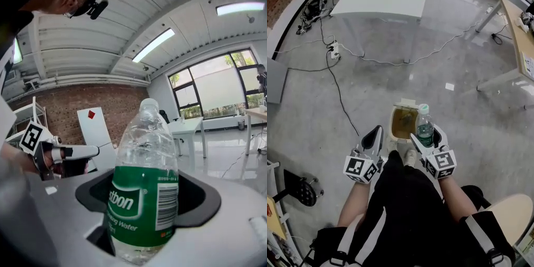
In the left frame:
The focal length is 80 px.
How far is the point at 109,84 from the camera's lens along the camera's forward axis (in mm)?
2393

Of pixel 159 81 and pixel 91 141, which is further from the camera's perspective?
pixel 159 81

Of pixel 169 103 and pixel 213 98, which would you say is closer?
pixel 213 98

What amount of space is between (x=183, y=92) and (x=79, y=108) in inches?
139.56

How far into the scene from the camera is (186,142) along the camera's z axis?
1975mm

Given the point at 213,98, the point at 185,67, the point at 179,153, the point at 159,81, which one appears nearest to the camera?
the point at 179,153

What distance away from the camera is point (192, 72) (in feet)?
6.181

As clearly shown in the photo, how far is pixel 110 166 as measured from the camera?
67.73 inches

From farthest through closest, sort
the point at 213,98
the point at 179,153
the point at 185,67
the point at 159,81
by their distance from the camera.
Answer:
1. the point at 159,81
2. the point at 185,67
3. the point at 213,98
4. the point at 179,153

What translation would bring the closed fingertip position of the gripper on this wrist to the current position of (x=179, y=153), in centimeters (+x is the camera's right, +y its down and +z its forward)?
(94.9, 40.3, 136.5)

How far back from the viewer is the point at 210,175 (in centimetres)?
67.2

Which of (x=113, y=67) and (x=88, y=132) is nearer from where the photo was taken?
(x=88, y=132)

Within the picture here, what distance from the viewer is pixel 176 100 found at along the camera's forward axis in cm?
276.6

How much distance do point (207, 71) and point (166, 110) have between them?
7.284ft

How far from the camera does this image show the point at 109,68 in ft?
6.525

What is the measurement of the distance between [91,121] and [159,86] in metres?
2.927

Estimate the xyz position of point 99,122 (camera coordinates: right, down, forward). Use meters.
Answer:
(-0.727, -0.221, 1.633)

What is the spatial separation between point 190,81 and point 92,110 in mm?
3272

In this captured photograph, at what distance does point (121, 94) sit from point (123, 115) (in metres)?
0.807

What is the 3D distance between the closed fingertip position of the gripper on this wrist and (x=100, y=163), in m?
1.760

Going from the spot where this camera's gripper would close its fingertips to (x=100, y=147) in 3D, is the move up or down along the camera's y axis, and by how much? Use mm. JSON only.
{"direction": "down", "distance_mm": 255}

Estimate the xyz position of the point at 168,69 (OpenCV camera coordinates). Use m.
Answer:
(1.236, -2.450, 2.246)

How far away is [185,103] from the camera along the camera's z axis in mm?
2562

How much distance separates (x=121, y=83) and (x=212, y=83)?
3190 millimetres

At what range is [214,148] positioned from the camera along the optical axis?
3.617 ft

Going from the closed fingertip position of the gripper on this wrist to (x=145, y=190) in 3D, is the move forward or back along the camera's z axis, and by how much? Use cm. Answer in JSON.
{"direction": "back", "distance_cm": 4.1}

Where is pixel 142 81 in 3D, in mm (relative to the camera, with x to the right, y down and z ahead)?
(319, -2023, 2705)
